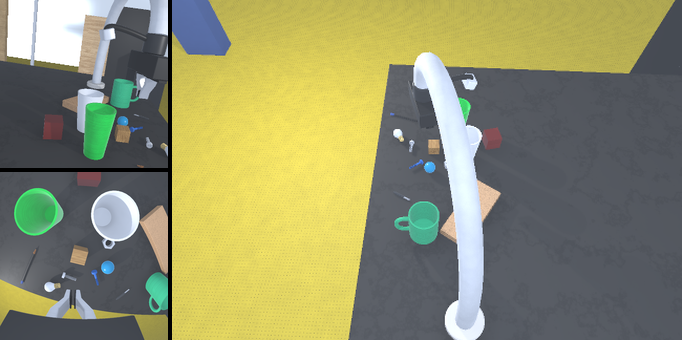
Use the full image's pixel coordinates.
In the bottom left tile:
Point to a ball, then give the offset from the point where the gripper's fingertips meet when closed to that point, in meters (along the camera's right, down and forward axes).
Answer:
(107,267), offset (0.070, -0.033, 0.088)

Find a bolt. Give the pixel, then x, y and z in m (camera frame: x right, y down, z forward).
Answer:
[68,276], at (-0.040, 0.053, 0.269)

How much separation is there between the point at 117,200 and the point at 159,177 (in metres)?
0.211

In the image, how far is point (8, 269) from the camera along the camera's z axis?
269 mm

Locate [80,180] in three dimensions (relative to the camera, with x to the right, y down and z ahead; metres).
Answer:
(-0.005, -0.145, 0.170)

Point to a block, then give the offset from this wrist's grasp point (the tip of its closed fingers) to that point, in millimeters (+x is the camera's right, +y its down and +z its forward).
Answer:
[79,255], offset (6, -61, 74)

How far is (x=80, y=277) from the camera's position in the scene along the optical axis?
11.08 inches

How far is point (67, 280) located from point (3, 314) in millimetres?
1879

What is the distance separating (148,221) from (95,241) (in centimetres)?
14.1

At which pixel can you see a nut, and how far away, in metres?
(108, 246), 0.245 metres

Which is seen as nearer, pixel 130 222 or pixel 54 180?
pixel 130 222

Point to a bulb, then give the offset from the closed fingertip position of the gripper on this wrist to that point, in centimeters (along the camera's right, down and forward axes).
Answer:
(51,286), offset (-6.8, 2.1, 11.1)

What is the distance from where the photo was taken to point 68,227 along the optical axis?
23.7 cm

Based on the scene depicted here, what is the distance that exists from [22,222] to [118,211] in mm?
168

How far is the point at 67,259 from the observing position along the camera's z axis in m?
0.264

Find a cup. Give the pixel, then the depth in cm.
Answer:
(115, 215), 20.6 cm

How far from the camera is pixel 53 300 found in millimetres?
1117

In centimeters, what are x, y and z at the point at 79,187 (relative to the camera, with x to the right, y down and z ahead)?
(-0.9, -15.4, 20.6)

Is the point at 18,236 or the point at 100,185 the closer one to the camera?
the point at 100,185

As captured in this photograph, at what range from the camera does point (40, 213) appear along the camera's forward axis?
0.197m

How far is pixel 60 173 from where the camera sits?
0.630 feet

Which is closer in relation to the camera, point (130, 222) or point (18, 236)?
point (130, 222)

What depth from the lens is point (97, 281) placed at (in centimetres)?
27.7
